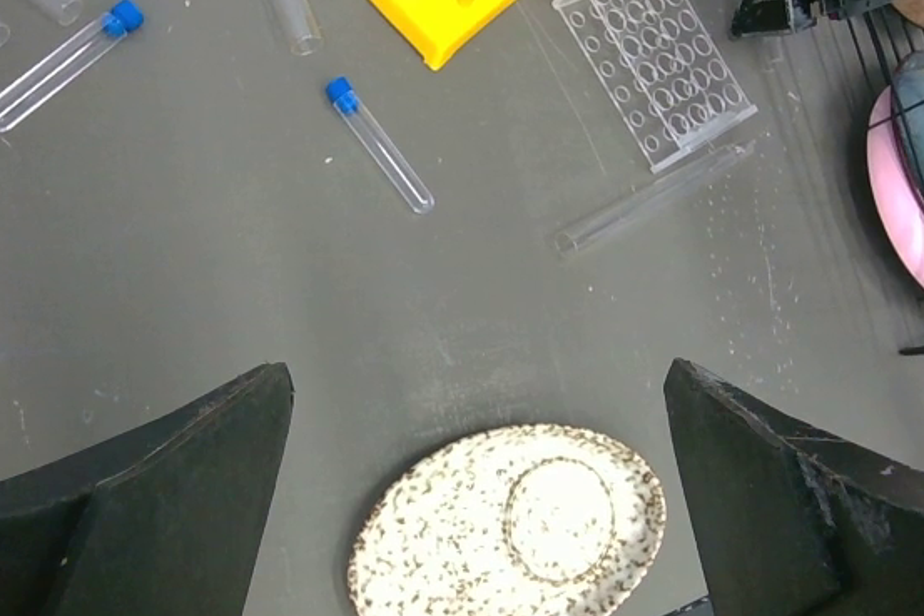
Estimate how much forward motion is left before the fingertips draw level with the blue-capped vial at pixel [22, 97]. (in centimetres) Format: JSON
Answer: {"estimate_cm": 17.4}
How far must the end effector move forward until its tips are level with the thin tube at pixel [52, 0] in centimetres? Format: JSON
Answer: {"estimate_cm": 22.1}
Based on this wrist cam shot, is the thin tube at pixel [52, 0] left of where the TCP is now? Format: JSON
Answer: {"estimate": true}
